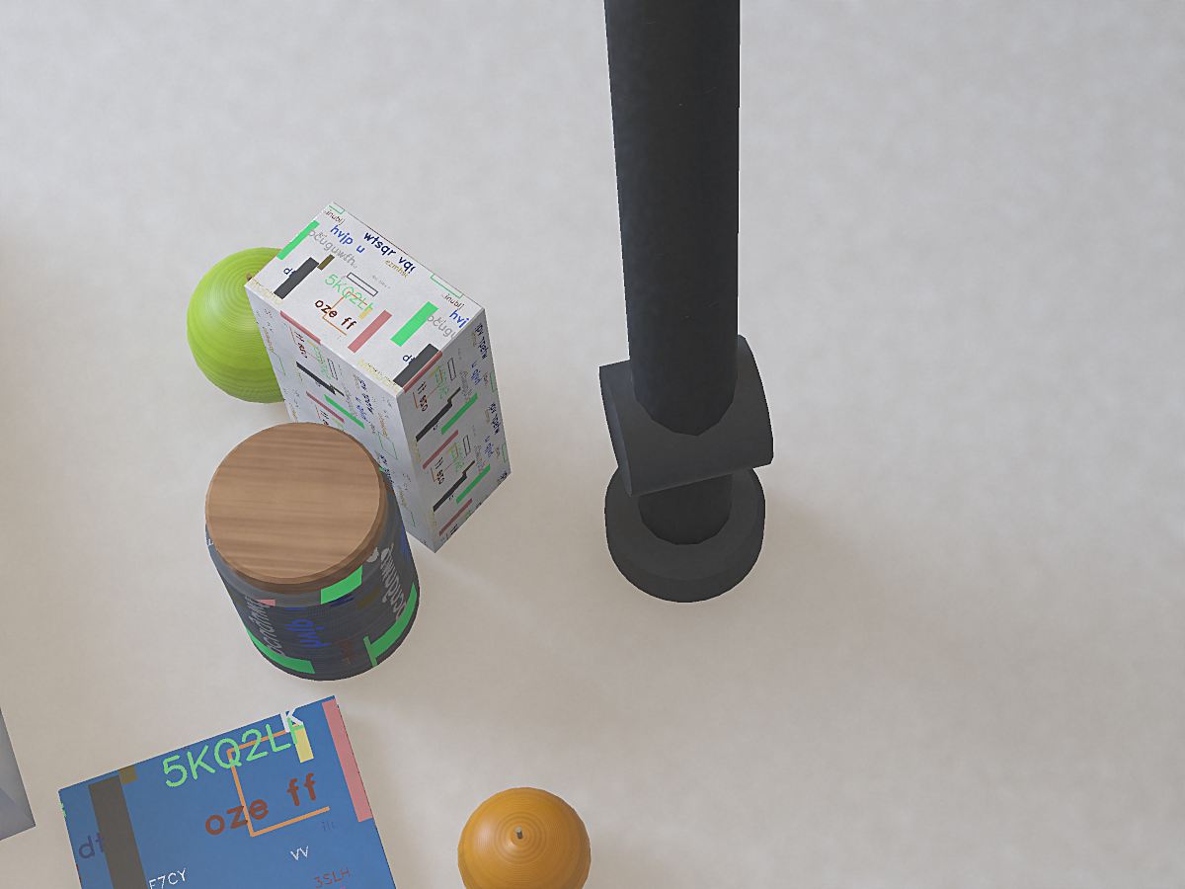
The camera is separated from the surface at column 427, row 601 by 1.003 metres.
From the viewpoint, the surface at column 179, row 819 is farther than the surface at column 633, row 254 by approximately 0.157 metres.
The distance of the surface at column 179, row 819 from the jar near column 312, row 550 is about 0.152 metres.
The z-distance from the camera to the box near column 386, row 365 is 0.882 metres.
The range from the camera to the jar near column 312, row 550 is 0.892 metres.
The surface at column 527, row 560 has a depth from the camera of 1.011 metres.
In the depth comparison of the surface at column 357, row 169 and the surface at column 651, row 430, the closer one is the surface at column 651, row 430.
